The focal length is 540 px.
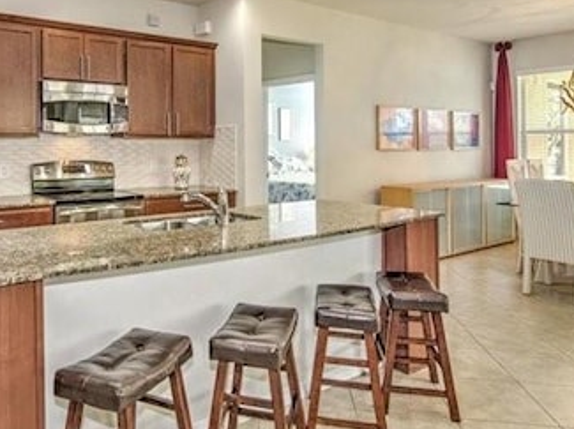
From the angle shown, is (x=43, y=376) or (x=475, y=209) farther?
(x=475, y=209)

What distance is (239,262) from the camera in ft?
8.36

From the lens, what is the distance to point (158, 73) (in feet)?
15.6

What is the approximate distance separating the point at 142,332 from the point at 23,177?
2896 mm

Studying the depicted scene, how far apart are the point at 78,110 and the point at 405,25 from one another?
427 cm

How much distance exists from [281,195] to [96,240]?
441 cm

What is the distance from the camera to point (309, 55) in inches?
242

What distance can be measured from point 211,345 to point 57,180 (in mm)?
2956

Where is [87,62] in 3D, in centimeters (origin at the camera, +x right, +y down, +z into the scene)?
(-168, -128, 424)

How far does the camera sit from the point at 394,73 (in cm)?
667

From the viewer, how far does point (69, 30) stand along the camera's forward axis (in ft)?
13.5

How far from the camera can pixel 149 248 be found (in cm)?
206

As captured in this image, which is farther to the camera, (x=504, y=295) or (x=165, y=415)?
(x=504, y=295)

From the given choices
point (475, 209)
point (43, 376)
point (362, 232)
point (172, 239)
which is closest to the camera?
point (43, 376)

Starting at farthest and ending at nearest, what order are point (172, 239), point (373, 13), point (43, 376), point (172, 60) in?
point (373, 13) > point (172, 60) > point (172, 239) > point (43, 376)

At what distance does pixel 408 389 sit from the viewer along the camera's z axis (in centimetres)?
281

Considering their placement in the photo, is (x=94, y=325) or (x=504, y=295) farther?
(x=504, y=295)

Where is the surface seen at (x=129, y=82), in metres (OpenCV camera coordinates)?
(-1.40, -1.18, 4.58)

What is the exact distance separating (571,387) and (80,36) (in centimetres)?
408

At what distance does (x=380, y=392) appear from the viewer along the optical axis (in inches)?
97.8

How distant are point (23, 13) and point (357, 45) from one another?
11.9 ft

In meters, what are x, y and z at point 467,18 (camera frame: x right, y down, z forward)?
(2.04, -2.29, 6.48)

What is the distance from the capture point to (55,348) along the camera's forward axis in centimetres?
195
